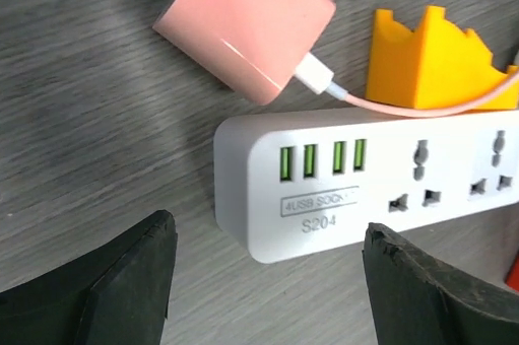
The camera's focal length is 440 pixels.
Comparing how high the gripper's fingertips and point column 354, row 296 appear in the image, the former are higher.
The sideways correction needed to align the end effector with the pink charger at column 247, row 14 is 0.6 centimetres to the left.
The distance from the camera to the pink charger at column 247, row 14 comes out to 13.0 centimetres.
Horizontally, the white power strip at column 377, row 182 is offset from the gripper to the right.
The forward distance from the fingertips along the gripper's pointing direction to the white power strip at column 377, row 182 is 2.7 centimetres.
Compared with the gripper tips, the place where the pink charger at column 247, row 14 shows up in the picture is higher.
